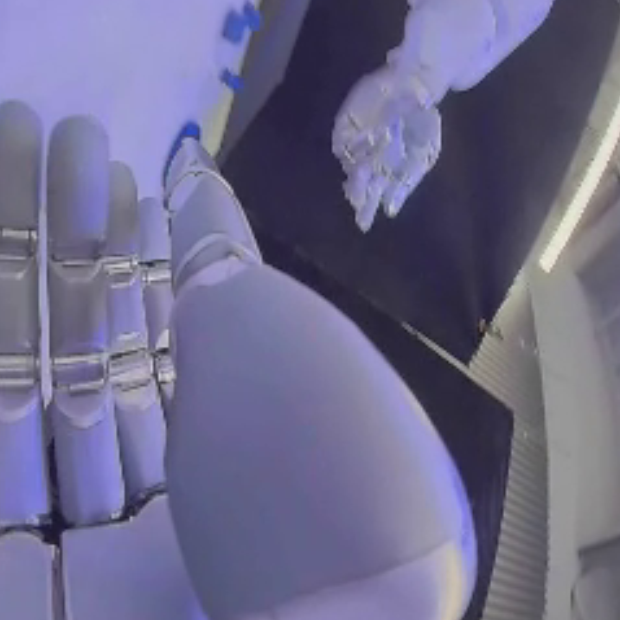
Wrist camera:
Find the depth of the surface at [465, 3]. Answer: about 30.7 centimetres
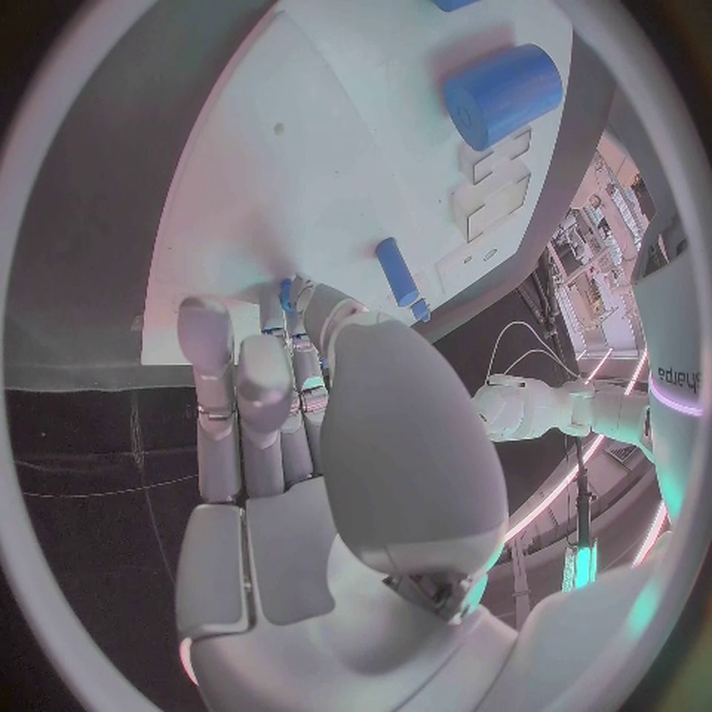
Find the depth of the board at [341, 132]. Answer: about 7.2 centimetres
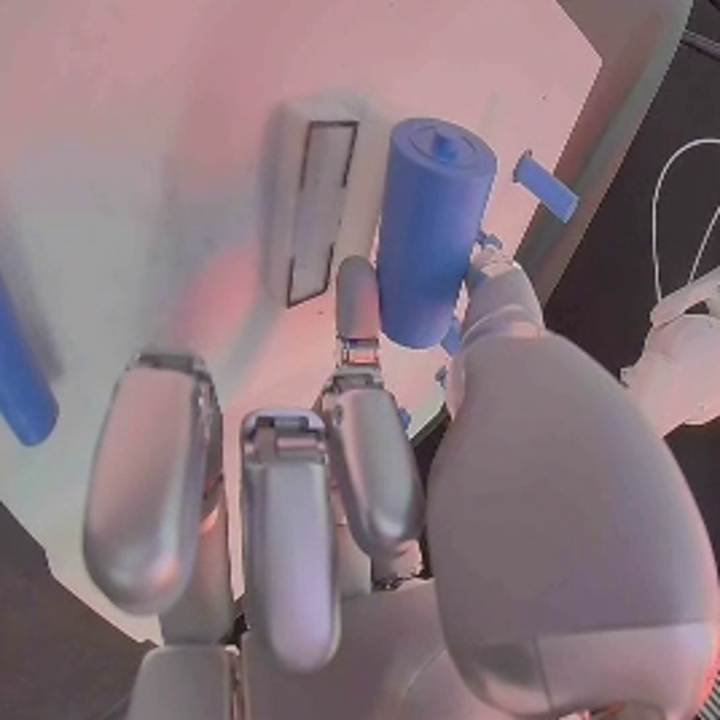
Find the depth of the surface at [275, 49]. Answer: about 8.5 centimetres
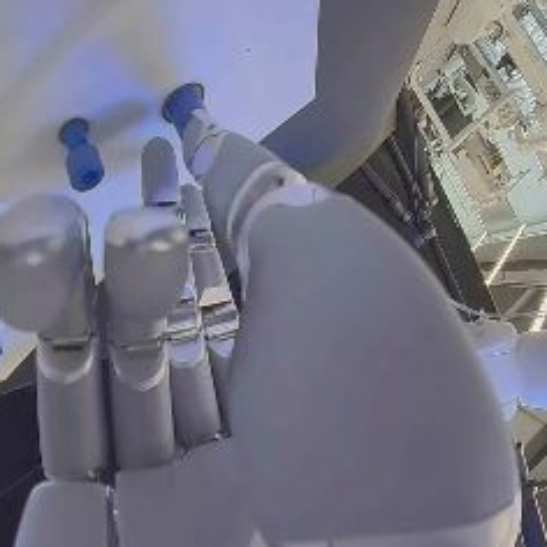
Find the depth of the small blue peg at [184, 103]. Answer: about 12.5 centimetres
